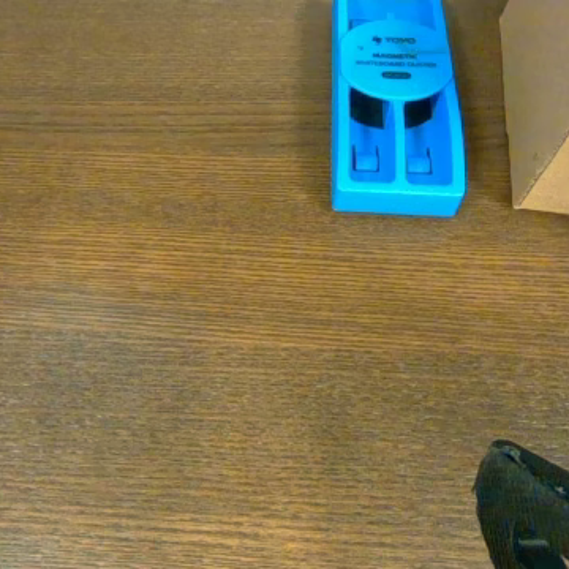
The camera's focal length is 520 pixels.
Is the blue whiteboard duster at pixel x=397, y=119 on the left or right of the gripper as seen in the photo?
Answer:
right
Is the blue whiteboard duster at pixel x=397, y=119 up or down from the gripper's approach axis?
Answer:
up
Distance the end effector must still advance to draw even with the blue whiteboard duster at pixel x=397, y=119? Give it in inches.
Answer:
6.3 in
